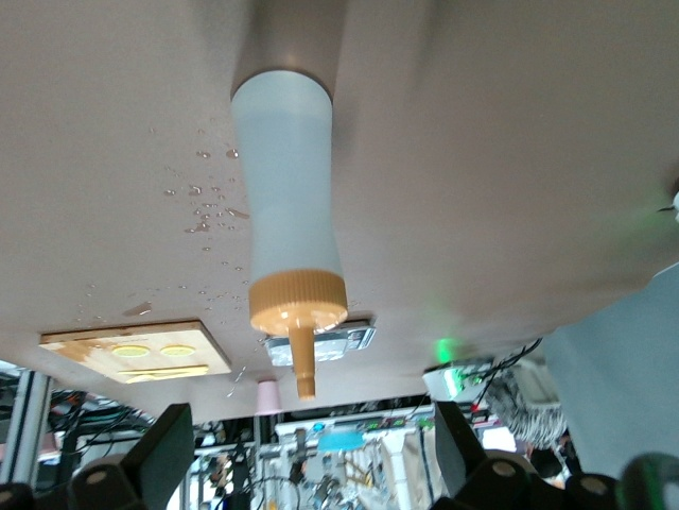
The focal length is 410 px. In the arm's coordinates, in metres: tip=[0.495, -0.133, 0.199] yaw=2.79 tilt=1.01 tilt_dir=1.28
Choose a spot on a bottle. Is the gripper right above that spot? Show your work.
Bottle: pixel (283, 201)
Spot straight below the gripper: (286, 51)
Gap right in the picture ≈ -0.009 m
Gap up in the picture ≈ -0.024 m
Picture right, in the arm's axes = (cos(yaw), sin(yaw)) = (cos(2.79), sin(2.79)) = (-0.939, 0.344)
Picture up, in the arm's axes = (-sin(yaw), cos(yaw)) = (-0.344, -0.939)
Move = gap right × picture right + gap up × picture up = -0.009 × (-0.939, 0.344) + (-0.024) × (-0.344, -0.939) = (0.017, 0.019) m
New position = tip + move = (0.495, -0.133) + (0.017, 0.019) = (0.512, -0.114) m
Distance to move = √(0.017² + 0.019²) = 0.025 m
Lined up (within 0.02 m)? 0.025 ≥ 0.02, so no
